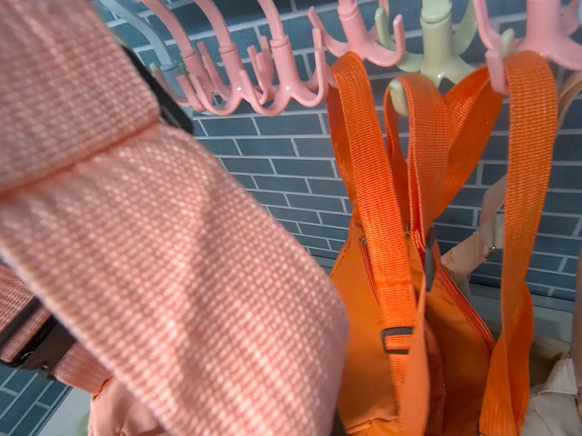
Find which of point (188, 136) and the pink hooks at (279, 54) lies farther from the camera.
It would be the pink hooks at (279, 54).
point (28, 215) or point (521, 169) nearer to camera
Point (28, 215), it seems.
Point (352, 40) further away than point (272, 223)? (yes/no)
Yes.
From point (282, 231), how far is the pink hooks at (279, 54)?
My estimate is 16.2 cm.
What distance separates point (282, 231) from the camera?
About 6.7 cm from the camera.
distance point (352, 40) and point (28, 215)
Looks like 20.5 cm.
